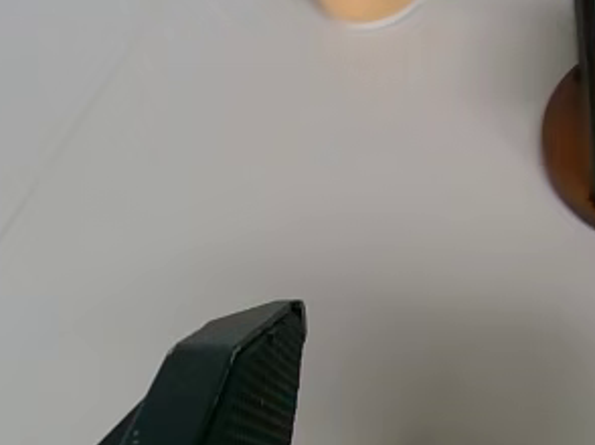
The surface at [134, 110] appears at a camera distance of 0.41 m.
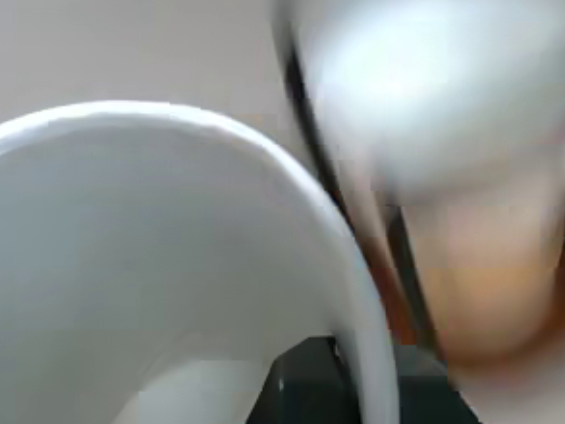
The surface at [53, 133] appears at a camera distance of 0.08 m.
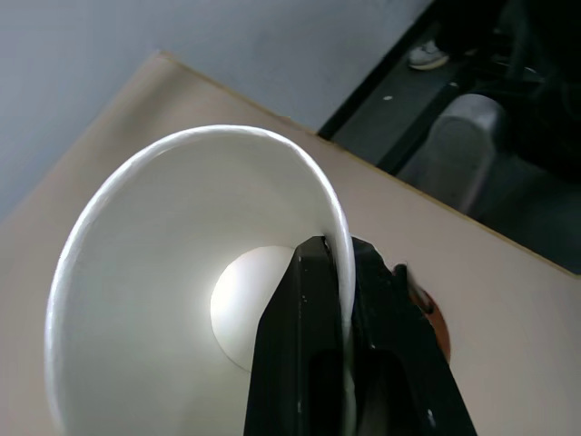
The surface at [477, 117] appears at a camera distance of 0.44 m.
